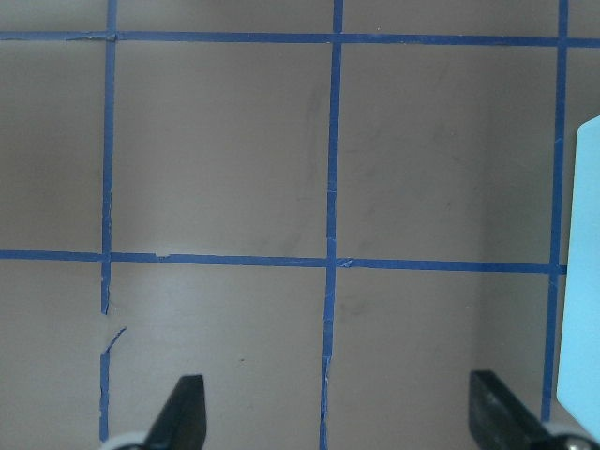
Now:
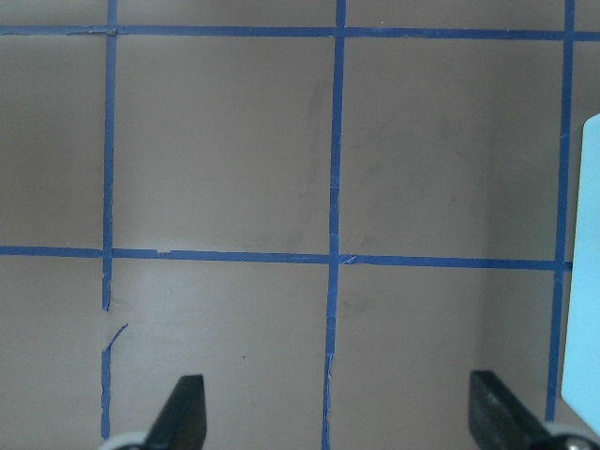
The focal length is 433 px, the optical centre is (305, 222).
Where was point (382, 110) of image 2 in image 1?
[379, 115]
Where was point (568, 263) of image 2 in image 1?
[563, 267]
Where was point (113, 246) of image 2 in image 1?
[112, 249]
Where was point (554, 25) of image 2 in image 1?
[548, 32]
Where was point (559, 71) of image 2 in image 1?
[553, 77]
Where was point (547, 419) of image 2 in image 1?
[544, 420]
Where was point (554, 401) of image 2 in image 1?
[550, 404]
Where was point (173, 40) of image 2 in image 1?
[172, 46]
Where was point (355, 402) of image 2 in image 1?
[353, 405]
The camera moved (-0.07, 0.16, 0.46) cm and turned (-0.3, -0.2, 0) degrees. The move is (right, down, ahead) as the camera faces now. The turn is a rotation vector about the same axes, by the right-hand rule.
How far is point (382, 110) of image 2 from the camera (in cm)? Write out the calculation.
Match in image 1: (379, 115)
Lens distortion: small
Without the rotation = (379, 115) rotated by (0.3, 0.2, 0) degrees = (381, 113)
Parallax in y = 113 − 110 = 3 px, too small to triangulate
Estimated depth ≈ 45.7 cm
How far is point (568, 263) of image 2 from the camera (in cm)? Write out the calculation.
Match in image 1: (563, 267)
Lens distortion: small
Without the rotation = (563, 267) rotated by (0.3, 0.2, 0) degrees = (565, 265)
Parallax in x = 565 − 568 = -3 px, too small to triangulate
Estimated depth ≈ 45.9 cm
